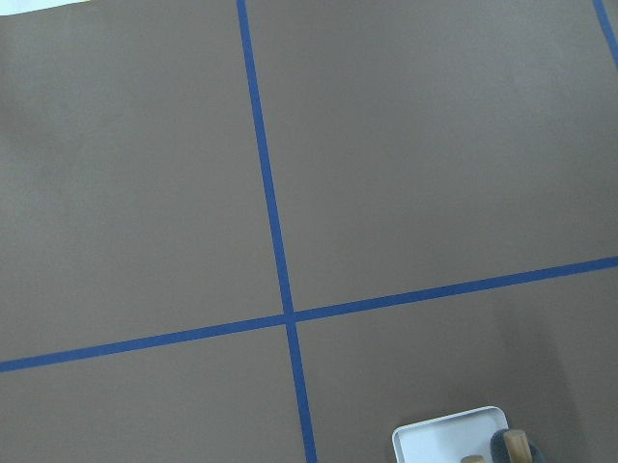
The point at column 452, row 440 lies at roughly 410 mm from the camera.
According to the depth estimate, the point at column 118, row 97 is 497 mm from the camera.
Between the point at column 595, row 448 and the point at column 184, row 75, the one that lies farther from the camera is the point at column 184, row 75.
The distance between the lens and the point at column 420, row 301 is 440 mm.
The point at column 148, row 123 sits 489 mm from the camera.
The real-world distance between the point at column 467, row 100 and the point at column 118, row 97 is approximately 382 mm.
